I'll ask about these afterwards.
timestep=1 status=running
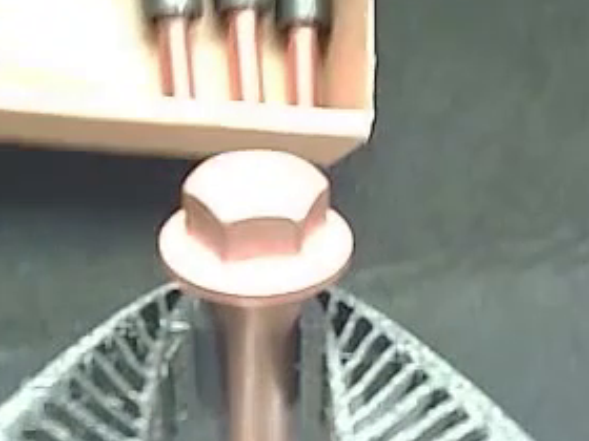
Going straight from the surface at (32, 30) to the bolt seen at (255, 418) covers 6.9 inches.
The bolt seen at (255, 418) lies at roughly 5.0 inches from the camera.
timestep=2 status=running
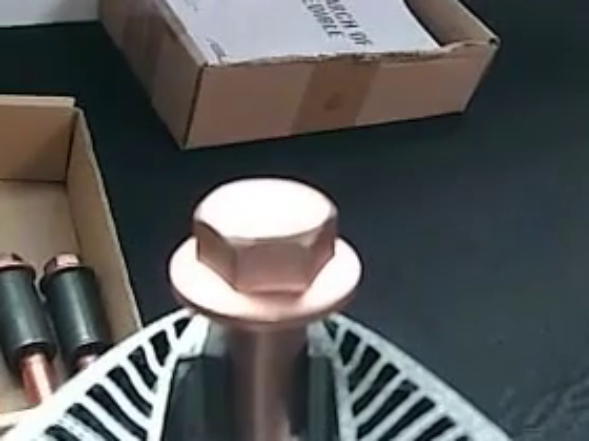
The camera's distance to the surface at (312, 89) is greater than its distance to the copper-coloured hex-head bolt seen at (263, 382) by 14.0 inches.
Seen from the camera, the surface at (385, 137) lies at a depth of 20.4 inches.
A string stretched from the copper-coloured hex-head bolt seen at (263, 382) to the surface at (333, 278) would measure 0.6 inches.
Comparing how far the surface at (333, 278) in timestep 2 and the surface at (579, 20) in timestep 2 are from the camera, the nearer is the surface at (333, 278) in timestep 2.
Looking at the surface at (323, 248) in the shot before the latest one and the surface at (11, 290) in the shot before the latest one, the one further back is the surface at (11, 290) in the shot before the latest one.
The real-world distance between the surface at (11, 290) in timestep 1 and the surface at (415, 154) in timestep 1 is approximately 5.1 inches.
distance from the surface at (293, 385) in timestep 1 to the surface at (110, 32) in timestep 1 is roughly 7.0 inches
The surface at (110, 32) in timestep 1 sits 10.9 inches from the camera.
